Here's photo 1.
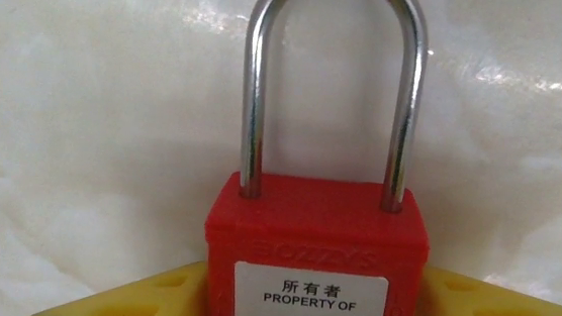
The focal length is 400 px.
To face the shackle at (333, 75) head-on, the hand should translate 3 mm to the right and 49 mm up.
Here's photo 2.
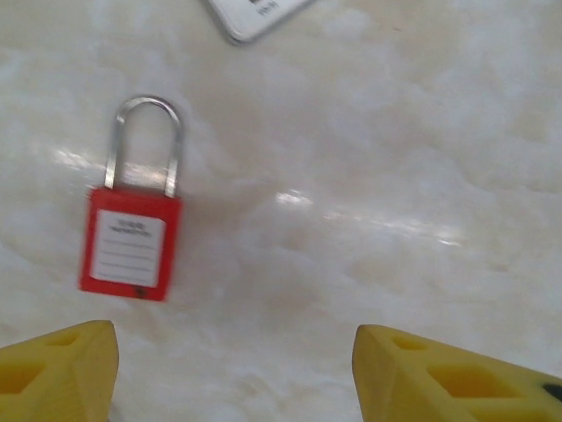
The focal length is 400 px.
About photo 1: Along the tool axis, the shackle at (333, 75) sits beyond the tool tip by 5 mm.
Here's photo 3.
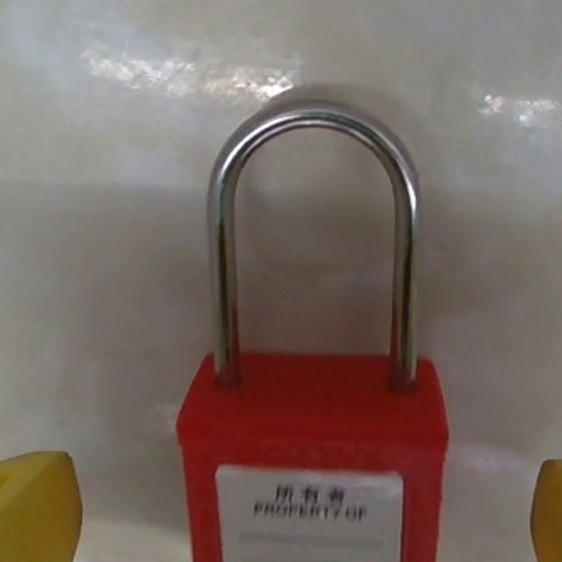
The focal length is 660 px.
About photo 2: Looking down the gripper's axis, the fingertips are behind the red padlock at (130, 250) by 74 mm.
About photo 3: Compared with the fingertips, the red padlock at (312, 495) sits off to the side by 1 mm to the right.
